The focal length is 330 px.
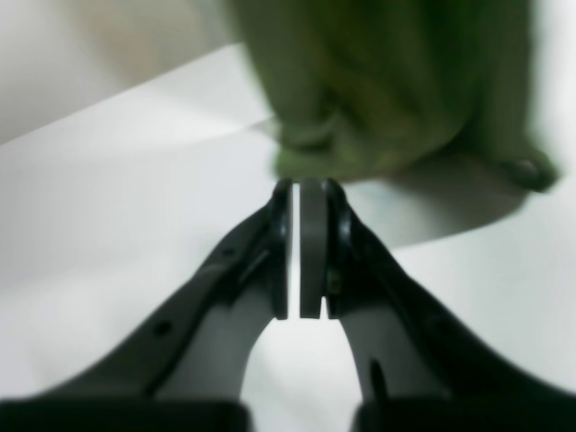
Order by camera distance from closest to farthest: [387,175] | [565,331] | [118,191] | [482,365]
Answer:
[482,365]
[565,331]
[387,175]
[118,191]

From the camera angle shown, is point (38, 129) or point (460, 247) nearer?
point (460, 247)

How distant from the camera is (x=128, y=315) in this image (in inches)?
11.40

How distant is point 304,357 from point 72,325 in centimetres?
22.2

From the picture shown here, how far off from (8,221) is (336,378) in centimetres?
45.8

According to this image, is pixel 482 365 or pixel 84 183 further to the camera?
pixel 84 183

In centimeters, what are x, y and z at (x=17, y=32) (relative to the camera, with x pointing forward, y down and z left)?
(44.0, -23.9, 35.2)

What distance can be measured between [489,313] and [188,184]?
0.305m

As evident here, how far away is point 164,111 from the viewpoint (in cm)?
46.4

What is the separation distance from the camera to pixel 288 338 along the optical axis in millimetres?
232

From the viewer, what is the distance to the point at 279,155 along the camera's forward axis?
0.343 m

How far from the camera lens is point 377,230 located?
0.258 meters

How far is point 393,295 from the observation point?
0.069 m

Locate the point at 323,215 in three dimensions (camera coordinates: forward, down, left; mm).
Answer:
(93, 0, -10)

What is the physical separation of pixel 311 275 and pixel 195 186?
290 mm

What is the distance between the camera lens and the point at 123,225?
360 mm

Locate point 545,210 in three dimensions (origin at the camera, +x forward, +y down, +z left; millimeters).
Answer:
(222, -4, -184)

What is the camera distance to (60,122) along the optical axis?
0.540 metres

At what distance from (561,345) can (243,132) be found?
342mm

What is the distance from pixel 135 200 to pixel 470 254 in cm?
34.1

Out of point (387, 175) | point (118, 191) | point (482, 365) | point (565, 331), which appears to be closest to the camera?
point (482, 365)

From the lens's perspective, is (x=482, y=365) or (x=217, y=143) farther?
(x=217, y=143)

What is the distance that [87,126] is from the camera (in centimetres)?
50.6
